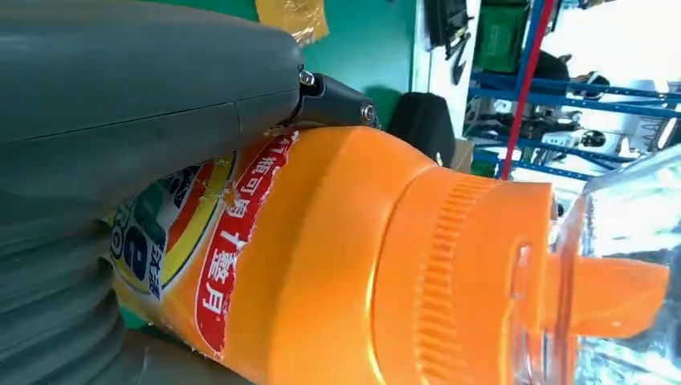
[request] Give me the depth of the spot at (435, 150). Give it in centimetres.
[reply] 78.4 centimetres
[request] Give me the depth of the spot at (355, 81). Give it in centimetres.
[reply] 62.3 centimetres
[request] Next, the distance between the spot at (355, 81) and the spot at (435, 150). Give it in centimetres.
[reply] 26.8 centimetres
